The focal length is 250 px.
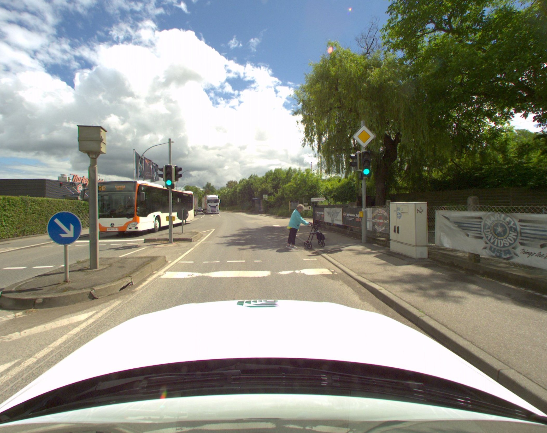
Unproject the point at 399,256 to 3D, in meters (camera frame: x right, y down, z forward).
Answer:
(3.13, 0.98, 6.68)

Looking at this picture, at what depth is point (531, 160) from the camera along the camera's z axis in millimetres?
16185

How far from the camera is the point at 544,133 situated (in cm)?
1392

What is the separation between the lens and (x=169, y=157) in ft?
32.6

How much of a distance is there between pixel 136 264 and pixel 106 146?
109 inches

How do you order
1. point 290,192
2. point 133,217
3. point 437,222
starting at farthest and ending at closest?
point 290,192
point 133,217
point 437,222

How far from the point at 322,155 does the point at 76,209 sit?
16.8 m

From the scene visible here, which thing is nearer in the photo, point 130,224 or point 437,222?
point 437,222

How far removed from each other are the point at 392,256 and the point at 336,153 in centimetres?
1446

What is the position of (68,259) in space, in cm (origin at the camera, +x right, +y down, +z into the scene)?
(-615, 126, 716)

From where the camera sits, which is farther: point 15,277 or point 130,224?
point 130,224

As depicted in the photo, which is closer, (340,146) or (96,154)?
(96,154)

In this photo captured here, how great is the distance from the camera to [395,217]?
7.24m

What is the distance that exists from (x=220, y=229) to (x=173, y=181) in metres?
6.56

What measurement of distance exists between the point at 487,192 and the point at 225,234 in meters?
14.9

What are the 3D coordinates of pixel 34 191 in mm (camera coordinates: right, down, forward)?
(-23492, -2388, 22921)

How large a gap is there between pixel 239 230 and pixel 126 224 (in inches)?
242

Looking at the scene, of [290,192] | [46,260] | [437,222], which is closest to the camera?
[437,222]

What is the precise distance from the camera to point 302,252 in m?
8.23

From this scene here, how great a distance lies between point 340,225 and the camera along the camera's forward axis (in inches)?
546

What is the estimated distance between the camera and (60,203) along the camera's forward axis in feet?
46.4

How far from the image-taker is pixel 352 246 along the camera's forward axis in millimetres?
8428

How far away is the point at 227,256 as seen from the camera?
7516mm
